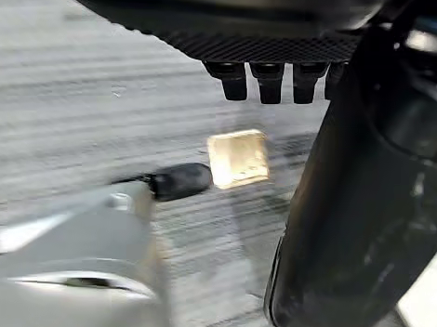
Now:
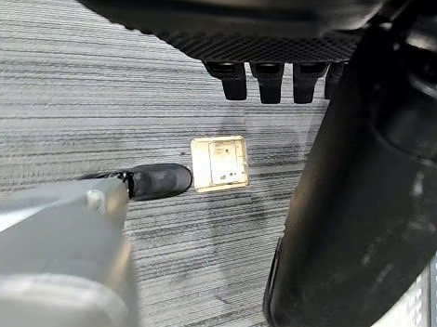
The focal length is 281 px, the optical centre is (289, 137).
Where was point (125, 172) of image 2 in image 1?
[148, 175]
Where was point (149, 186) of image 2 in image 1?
[171, 186]
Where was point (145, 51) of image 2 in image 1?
[155, 58]
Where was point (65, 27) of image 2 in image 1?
[81, 46]
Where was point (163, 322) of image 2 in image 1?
[197, 319]
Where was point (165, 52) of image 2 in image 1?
[174, 57]
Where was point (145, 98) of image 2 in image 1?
[160, 102]
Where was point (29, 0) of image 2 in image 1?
[46, 24]
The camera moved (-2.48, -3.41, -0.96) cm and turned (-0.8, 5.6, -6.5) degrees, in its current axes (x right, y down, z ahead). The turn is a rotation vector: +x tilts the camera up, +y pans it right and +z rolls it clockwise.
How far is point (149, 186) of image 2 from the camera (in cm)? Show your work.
Match in image 1: (171, 186)
Lens distortion: small
With the camera's turn undone = (171, 186) rotated by (0.8, -5.6, 6.5) degrees = (133, 168)
Disparity in y = 168 - 186 = -18 px
Pixels from centre = 168 - 137 = 31 px
Depth = (focal length * move down - pixels from centre * move ahead) / disparity = (281 * (-3.41) - 31 * (-0.96)) / (-18) = (-958.21 - (-29.76)) / (-18) = -928.45 / (-18) = 51.6 cm
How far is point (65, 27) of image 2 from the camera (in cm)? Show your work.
Match in image 1: (81, 46)
Lens distortion: small
With the camera's turn undone = (81, 46) rotated by (0.8, -5.6, 6.5) degrees = (47, 7)
Disparity in y = 7 - 27 = -20 px
Pixels from centre = 7 - 137 = -130 px
Depth = (focal length * move down - pixels from centre * move ahead) / disparity = (281 * (-3.41) - (-130) * (-0.96)) / (-20) = (-958.21 - 124.8) / (-20) = -1083.01 / (-20) = 54.2 cm
